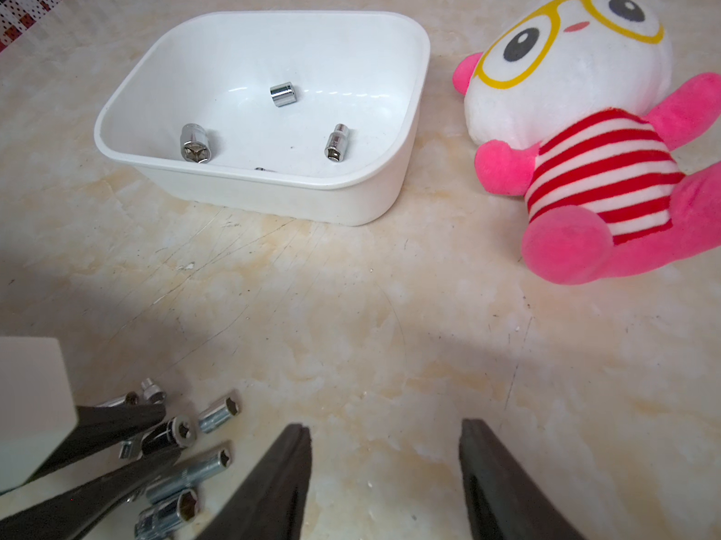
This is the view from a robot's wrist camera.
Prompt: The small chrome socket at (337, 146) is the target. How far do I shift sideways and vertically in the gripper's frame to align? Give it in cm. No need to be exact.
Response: It's 4 cm to the left and 6 cm up in the gripper's frame.

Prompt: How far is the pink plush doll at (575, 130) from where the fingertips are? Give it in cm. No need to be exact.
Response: 18 cm.

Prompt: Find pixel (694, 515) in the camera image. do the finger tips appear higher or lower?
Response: In the camera image, the finger tips appear higher than pixel (694, 515).

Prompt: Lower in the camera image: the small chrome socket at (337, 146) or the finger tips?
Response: In the camera image, the finger tips appear lower than the small chrome socket at (337, 146).

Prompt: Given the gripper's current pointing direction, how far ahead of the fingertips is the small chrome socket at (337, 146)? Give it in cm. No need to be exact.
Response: About 22 cm.

